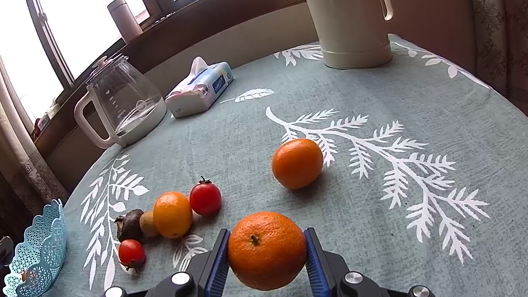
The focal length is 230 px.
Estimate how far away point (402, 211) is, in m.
0.135
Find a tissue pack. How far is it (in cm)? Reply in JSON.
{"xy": [199, 93], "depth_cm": 37.1}
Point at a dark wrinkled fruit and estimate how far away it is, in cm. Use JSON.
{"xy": [129, 223], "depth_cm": 19.8}
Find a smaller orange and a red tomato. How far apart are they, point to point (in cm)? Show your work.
Smaller orange: pixel (297, 162), depth ≈ 17.1 cm
Red tomato: pixel (205, 196), depth ≈ 19.5 cm
Offset in the image plane ≈ 8.1 cm
Depth offset = 19.5 - 17.1 = 2.4 cm
Straight-line distance = √(offset in the image plane² + depth offset²) = √(8.1² + 2.4²) = 8.4 cm
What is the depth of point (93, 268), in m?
0.206
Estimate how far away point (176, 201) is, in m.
0.190
